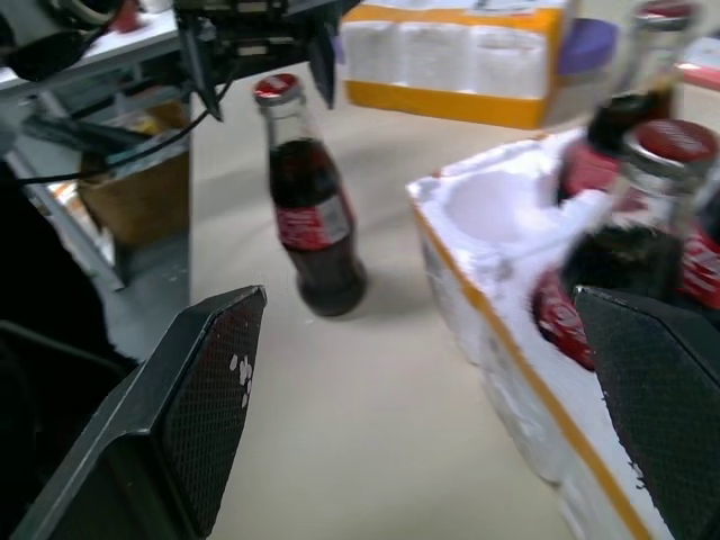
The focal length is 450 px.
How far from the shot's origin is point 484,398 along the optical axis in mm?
285

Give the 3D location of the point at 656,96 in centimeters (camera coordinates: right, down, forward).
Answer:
(17.1, -9.8, 24.6)

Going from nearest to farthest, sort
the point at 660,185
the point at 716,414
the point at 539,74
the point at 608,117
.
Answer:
1. the point at 716,414
2. the point at 660,185
3. the point at 608,117
4. the point at 539,74

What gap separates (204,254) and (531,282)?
0.309m

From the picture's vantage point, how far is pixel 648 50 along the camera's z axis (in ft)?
0.749

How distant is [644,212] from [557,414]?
90mm

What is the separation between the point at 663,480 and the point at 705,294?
0.183m

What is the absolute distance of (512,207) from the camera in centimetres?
28.4

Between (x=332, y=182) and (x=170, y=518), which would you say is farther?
(x=332, y=182)

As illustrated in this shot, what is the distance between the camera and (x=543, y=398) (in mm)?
193

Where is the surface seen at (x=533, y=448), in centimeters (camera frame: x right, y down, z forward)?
(9.5, 9.4, 23.2)

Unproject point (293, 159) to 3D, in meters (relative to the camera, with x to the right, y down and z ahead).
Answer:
(-0.036, -0.067, 0.267)

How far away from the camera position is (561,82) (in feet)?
1.655

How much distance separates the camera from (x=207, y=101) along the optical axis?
324mm

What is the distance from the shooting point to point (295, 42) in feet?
1.025

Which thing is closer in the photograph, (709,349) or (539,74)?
(709,349)

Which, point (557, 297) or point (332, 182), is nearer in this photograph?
point (557, 297)

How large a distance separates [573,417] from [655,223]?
3.22 inches

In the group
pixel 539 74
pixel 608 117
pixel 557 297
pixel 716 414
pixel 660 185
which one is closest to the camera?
pixel 716 414

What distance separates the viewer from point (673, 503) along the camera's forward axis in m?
0.068

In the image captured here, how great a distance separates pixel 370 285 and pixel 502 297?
0.156m

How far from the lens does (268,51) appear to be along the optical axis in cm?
31.3

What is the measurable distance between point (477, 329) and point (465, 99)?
339mm
